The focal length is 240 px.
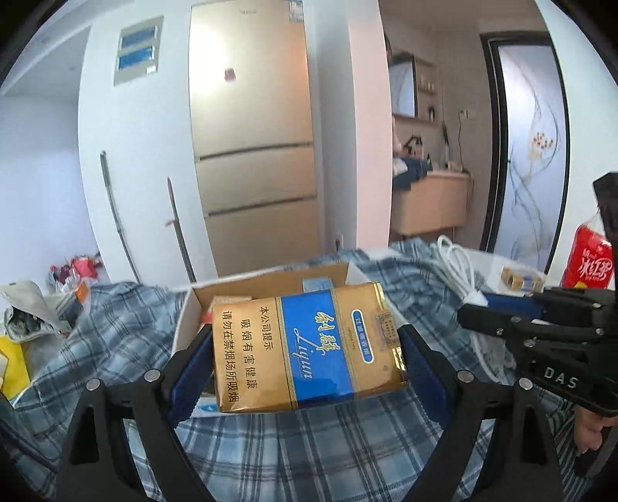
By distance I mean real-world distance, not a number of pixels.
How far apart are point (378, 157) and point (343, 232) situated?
0.521m

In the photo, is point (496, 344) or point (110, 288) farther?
point (110, 288)

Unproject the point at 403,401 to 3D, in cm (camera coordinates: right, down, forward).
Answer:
(9.0, 13.4, 18.5)

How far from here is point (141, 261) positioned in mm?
1361

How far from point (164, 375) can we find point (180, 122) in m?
1.545

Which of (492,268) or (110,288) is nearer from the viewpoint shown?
(110,288)

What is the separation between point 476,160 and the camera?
1454 millimetres

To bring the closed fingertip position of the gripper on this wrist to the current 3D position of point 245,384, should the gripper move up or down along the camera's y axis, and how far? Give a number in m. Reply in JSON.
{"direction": "down", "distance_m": 0.018}

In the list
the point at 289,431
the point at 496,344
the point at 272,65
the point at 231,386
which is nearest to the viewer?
the point at 231,386

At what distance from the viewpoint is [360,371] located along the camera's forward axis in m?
0.095

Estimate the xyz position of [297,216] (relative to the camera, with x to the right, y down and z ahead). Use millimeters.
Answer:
(-52, -204, 1076)

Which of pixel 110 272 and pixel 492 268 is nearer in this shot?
pixel 492 268

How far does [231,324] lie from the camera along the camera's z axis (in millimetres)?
103

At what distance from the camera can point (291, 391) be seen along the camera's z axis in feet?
0.293

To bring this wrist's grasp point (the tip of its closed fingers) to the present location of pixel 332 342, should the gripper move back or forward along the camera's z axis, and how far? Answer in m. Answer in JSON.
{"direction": "back", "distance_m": 0.029}

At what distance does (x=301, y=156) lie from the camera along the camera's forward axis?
0.971 metres

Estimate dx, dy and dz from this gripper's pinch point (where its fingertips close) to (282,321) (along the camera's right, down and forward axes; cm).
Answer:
(-1.2, -0.7, -2.5)

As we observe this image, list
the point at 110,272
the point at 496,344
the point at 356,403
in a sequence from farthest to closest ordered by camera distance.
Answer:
the point at 110,272 > the point at 356,403 > the point at 496,344

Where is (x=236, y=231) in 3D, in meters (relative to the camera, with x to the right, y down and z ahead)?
(-0.319, -0.129, 1.016)

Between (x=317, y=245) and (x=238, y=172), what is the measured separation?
511 millimetres

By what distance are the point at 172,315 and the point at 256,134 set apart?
0.823 m

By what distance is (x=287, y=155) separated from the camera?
94.6cm

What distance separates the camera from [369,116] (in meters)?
1.049

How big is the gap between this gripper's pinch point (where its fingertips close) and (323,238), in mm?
1679

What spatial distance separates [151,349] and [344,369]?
0.263 meters

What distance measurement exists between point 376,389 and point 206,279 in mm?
1679

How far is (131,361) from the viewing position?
201 mm
